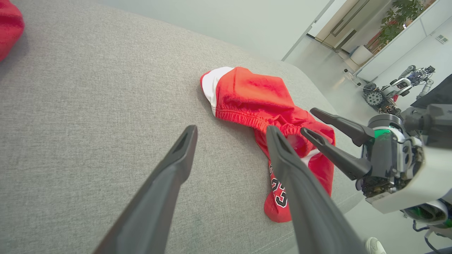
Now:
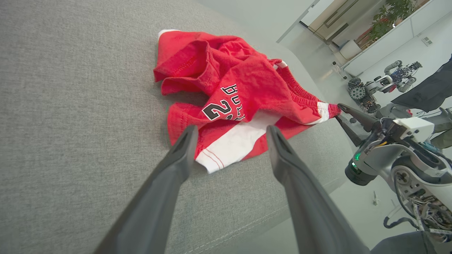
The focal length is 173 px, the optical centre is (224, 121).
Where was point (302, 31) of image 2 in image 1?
[309, 43]
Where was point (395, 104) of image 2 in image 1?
[415, 108]
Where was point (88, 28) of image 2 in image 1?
[115, 77]
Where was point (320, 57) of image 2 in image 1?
[331, 66]
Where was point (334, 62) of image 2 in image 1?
[345, 70]
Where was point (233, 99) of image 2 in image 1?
moved
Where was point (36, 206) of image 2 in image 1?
[80, 235]
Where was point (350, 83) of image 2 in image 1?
[365, 89]
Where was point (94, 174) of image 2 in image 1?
[125, 205]
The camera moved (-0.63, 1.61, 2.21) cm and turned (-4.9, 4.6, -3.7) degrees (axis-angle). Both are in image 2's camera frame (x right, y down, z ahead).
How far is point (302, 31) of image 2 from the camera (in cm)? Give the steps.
In image 1: (309, 43)
Lens distortion: small
Without the rotation = (309, 43) rotated by (4.9, -4.6, 3.7) degrees = (301, 33)
Shift in y = 33 - 31 = 2 px, too small to triangulate
Estimated depth ≈ 281.4 cm
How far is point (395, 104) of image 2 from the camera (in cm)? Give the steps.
In image 1: (415, 108)
Lens distortion: too large to triangulate
Estimated depth ≈ 141.3 cm
